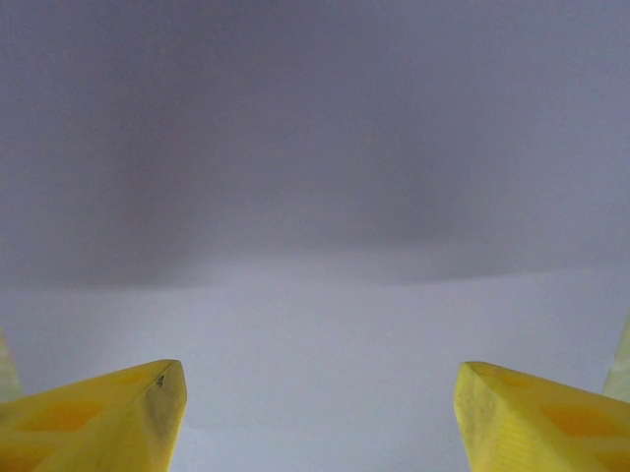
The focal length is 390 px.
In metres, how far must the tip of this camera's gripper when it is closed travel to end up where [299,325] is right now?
0.028

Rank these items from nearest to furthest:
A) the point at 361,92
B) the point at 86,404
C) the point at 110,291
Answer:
the point at 86,404 → the point at 361,92 → the point at 110,291

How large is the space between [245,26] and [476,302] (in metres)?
0.101

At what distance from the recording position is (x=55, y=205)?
4.19 inches

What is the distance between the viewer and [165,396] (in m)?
0.084

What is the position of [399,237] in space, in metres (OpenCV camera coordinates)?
(0.024, 0.000, 0.111)

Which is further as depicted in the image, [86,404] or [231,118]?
[231,118]

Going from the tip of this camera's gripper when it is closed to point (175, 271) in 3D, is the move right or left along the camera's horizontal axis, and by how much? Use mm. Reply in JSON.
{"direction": "left", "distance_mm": 42}

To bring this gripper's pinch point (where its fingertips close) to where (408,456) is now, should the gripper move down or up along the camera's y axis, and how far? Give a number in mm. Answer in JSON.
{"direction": "down", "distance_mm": 54}

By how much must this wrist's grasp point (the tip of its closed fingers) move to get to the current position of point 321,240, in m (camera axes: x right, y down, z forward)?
(0.001, -0.028, 0.016)

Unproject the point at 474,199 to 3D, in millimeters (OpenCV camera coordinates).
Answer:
(45, -10, 107)

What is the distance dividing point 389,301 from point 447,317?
0.020 m

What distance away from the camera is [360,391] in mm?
133

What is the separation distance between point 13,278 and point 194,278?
0.179 ft

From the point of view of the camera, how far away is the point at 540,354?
0.419 ft

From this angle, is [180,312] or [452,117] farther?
[180,312]

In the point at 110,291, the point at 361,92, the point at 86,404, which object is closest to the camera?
the point at 86,404

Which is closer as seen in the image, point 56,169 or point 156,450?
point 156,450

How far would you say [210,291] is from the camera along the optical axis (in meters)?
0.117

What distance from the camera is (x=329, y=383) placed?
13.1 cm

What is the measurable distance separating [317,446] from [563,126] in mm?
132

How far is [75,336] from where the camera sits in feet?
0.402

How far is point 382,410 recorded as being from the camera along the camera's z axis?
0.136 m

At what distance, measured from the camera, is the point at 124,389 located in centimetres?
7.5

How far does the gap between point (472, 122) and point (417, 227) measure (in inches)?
1.23

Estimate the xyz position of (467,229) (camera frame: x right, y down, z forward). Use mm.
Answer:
(44, -2, 111)
